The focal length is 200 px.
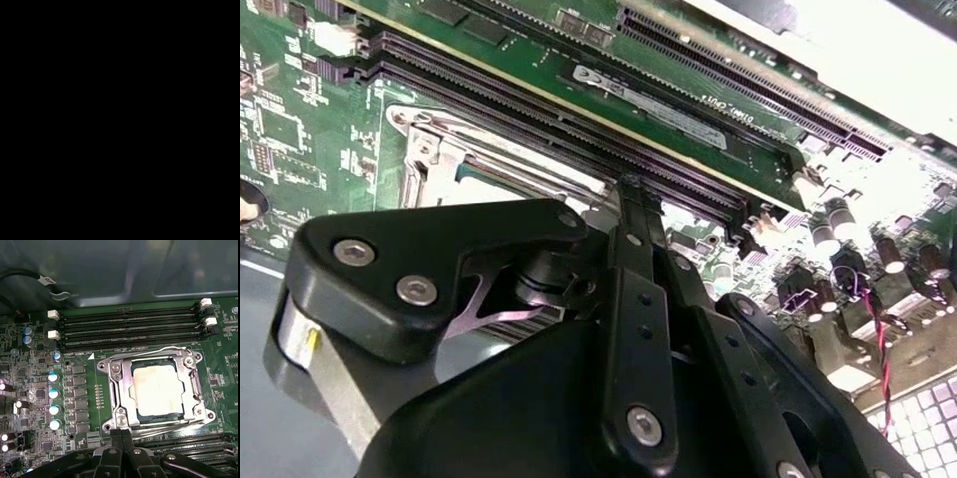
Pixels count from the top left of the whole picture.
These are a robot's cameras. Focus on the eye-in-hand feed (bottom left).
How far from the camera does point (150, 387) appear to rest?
0.581ft

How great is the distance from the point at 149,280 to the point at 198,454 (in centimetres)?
15.8

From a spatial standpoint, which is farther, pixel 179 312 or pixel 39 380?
pixel 179 312

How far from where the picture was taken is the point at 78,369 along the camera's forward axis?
177 mm

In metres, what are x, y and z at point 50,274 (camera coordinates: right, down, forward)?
(-0.055, -0.068, 0.154)

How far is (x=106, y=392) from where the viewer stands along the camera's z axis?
180 mm

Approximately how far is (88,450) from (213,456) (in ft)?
0.35

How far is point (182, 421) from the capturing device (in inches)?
6.88

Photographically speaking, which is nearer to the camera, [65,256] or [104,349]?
[65,256]

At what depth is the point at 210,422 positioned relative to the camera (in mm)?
182

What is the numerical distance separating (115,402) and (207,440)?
8.7 cm

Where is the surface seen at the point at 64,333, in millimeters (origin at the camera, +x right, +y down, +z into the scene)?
(-51, -25, 183)

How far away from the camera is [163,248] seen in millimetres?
143

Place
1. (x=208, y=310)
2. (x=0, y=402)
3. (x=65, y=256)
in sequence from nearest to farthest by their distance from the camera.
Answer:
(x=65, y=256) < (x=0, y=402) < (x=208, y=310)

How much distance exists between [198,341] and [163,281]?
0.222 feet

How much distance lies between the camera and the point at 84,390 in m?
0.17

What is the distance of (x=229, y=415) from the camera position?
184 mm

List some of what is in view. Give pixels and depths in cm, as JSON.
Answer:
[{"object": "small flat silvery square cpu", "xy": [157, 387], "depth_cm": 17.7}]
